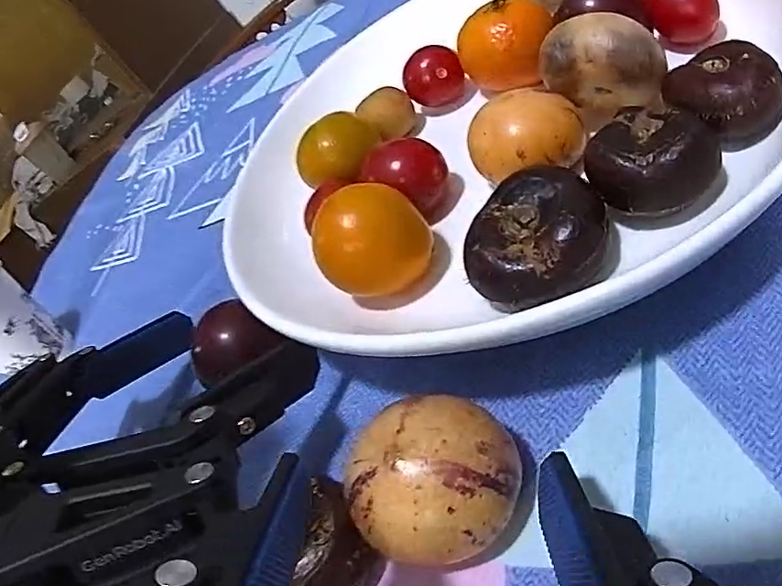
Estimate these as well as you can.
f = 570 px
| distance camera to the white plate at column 277, row 280 | 20.2cm |
| the white plate at column 277, row 280 / the dark fruit at column 537, row 239 distance | 10.1cm |
| viewer distance to the tan speckled fruit at column 430, row 478 | 12.2cm |
| grip width for the tan speckled fruit at column 430, row 478 | 4.1cm |
